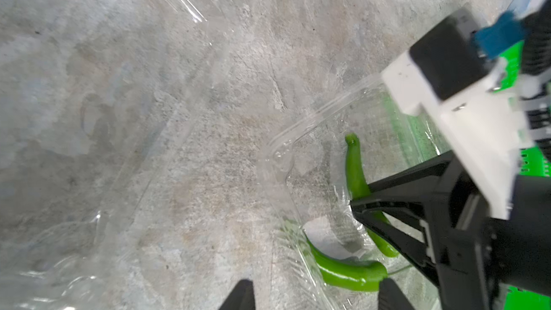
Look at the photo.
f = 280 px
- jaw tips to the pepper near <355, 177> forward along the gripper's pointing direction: 12.6 centimetres.
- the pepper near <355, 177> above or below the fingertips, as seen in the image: Above.
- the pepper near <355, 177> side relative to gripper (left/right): Right.
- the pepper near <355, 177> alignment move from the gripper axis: 3.1 centimetres to the right and 4.9 centimetres down.
